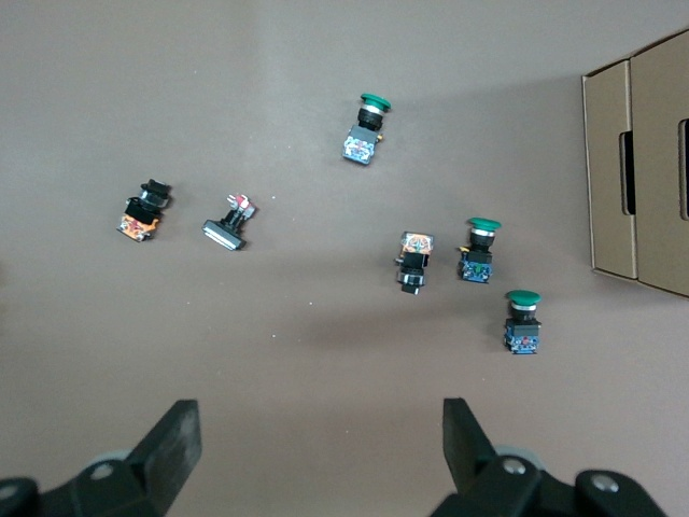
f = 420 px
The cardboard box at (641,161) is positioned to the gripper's right.
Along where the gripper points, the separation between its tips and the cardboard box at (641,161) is 10.7 in.
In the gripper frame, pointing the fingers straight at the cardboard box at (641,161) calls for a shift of 12.3 in right and 5.1 in up.
